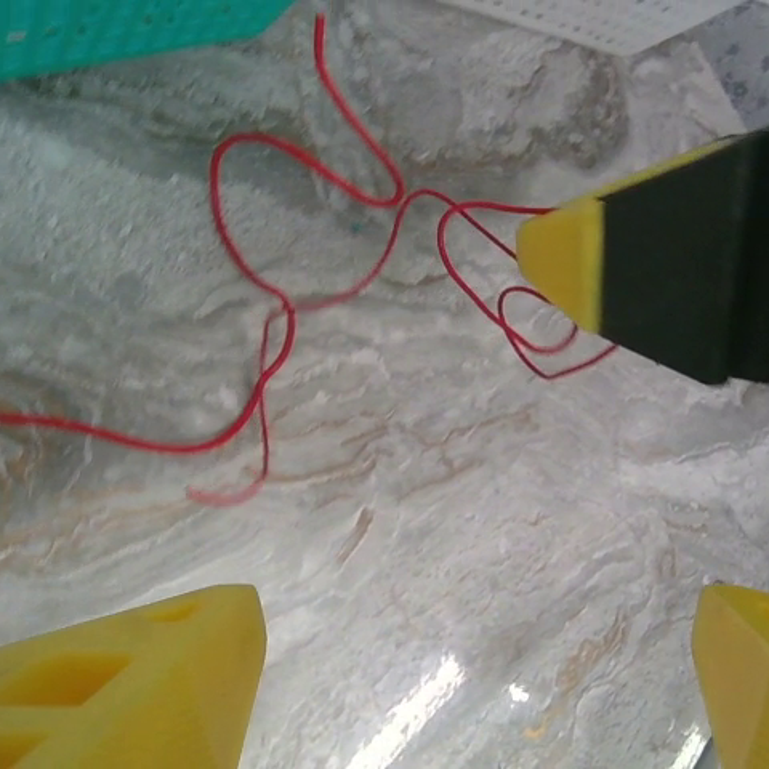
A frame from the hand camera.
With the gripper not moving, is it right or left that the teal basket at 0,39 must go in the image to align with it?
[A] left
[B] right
B
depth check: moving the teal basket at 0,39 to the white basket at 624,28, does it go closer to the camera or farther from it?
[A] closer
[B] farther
B
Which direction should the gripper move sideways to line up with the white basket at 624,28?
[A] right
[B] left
A
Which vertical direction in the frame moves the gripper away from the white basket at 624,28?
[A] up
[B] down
B
